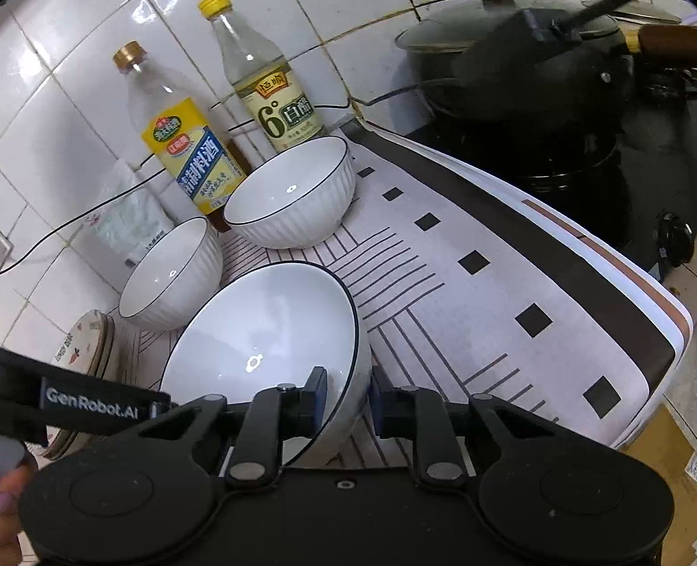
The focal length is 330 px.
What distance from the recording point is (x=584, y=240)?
164 mm

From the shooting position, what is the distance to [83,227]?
353 millimetres

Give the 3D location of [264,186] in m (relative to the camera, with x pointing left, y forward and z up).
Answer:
(0.080, 0.300, 0.093)

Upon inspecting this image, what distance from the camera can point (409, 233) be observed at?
0.794 ft

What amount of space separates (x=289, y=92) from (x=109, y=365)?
1.103ft

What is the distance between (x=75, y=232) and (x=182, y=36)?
30.4 cm

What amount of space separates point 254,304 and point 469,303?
0.122 metres

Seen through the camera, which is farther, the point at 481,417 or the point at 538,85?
the point at 538,85

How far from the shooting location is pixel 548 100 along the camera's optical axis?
0.204m

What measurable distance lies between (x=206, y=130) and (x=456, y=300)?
0.291 m

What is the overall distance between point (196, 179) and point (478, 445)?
1.177 ft

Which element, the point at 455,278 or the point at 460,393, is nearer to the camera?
the point at 460,393

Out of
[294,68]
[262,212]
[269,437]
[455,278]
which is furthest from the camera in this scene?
[294,68]

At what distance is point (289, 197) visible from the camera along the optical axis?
0.304 metres

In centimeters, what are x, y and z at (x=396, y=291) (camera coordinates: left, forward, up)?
(-3.1, 21.1, -0.5)

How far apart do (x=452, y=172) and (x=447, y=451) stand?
25.4 cm

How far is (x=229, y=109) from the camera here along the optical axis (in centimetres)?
35.9

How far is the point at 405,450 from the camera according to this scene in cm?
14.1

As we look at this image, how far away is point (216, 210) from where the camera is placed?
35.6cm

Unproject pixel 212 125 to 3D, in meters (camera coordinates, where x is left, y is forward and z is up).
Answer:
(0.147, 0.309, 0.173)

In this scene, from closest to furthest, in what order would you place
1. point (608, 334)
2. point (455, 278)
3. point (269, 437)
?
point (269, 437) → point (608, 334) → point (455, 278)

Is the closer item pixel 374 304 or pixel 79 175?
pixel 374 304

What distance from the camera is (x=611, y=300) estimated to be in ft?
0.449
